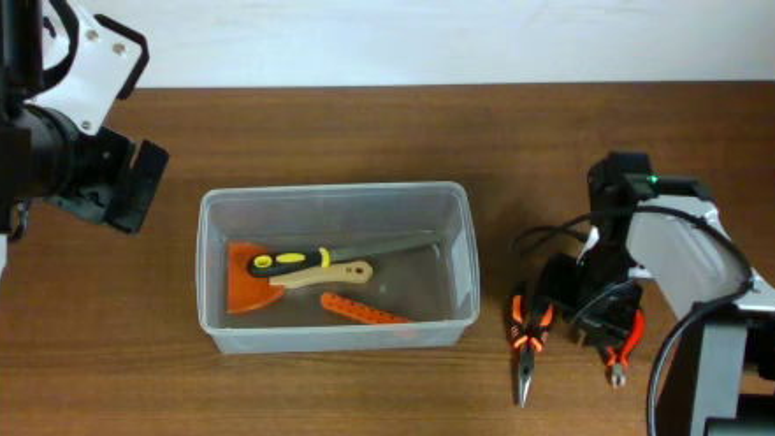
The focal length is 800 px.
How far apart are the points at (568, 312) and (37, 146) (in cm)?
60.0
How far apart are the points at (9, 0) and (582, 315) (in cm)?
64.1
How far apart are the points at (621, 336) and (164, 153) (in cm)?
54.0
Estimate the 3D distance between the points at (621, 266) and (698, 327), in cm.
25.5
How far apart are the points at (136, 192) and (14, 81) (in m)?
0.136
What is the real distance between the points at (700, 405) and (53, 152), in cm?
44.4
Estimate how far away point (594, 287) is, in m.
0.823
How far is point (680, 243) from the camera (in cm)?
62.9
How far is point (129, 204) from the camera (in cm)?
57.4
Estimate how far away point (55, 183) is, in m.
0.511
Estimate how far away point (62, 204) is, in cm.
55.7
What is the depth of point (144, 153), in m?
0.573
